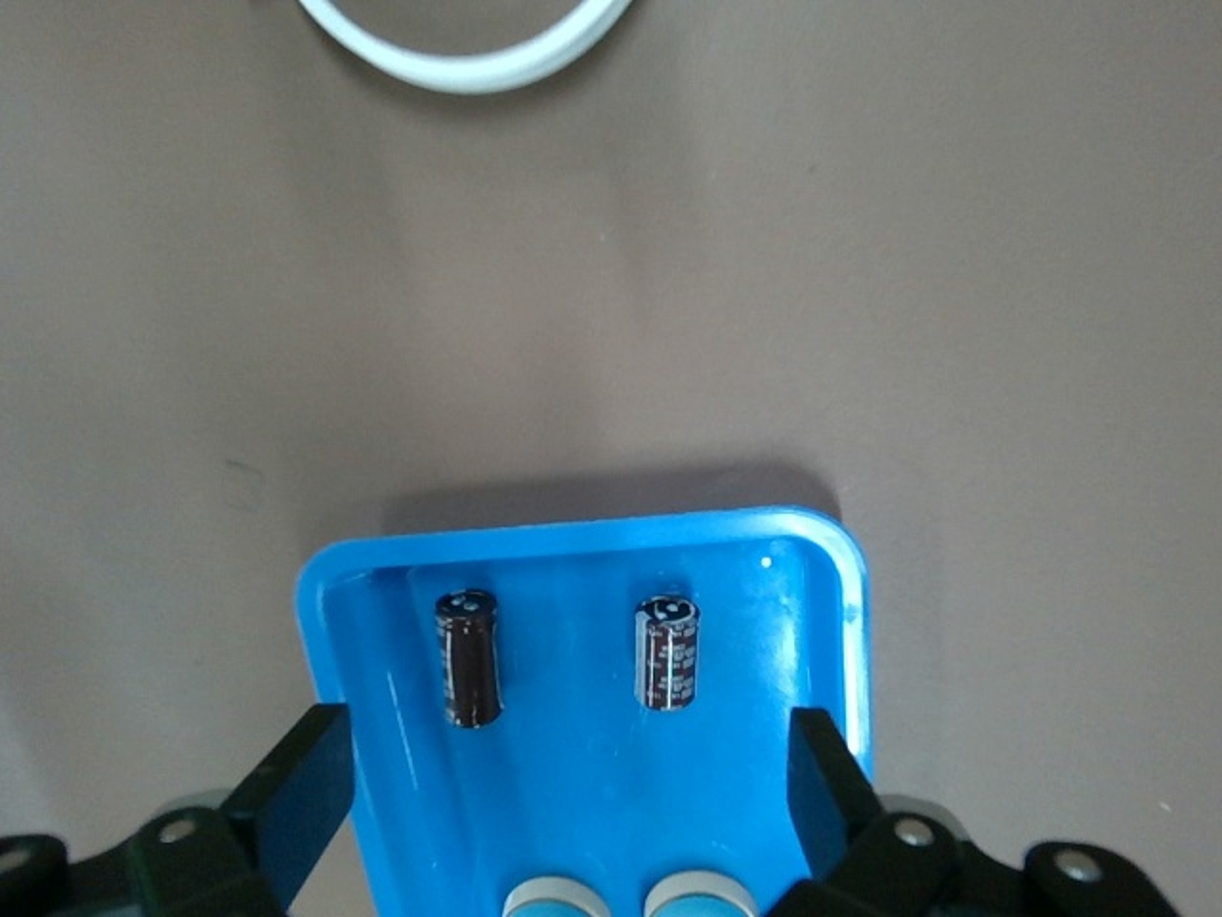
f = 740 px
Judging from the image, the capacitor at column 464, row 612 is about 6.6 cm long.
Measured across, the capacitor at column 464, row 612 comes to 2.5 cm.
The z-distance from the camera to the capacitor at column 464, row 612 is 34.9 cm.
